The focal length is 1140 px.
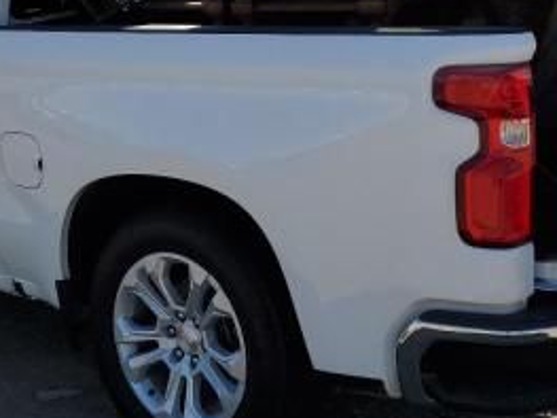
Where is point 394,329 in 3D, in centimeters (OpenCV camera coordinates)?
(31, 32, 310)

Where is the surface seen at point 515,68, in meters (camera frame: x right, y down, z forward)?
(0.59, -0.35, 2.82)

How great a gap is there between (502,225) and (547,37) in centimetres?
161

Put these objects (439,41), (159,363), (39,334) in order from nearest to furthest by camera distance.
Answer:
1. (439,41)
2. (159,363)
3. (39,334)

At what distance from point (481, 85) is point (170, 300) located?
1369 mm

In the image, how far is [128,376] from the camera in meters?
3.83

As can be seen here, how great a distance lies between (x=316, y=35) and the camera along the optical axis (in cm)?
311

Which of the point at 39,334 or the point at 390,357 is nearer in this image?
the point at 390,357

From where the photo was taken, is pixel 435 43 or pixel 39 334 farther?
pixel 39 334

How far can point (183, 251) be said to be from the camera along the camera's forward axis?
352cm

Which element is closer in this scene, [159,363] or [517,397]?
[517,397]

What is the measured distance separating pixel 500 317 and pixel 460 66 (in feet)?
2.12

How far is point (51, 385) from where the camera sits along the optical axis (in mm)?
4467

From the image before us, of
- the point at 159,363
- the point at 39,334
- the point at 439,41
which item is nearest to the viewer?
the point at 439,41

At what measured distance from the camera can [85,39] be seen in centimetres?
366

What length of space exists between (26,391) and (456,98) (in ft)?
7.62

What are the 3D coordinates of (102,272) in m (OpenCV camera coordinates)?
(-0.58, 0.21, 3.80)

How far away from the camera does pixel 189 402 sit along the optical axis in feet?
12.2

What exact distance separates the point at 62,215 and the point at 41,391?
2.91 ft

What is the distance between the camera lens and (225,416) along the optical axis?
11.8 ft

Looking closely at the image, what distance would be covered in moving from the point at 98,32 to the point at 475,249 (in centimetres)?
147

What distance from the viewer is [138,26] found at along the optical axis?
3686mm

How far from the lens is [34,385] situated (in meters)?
4.47
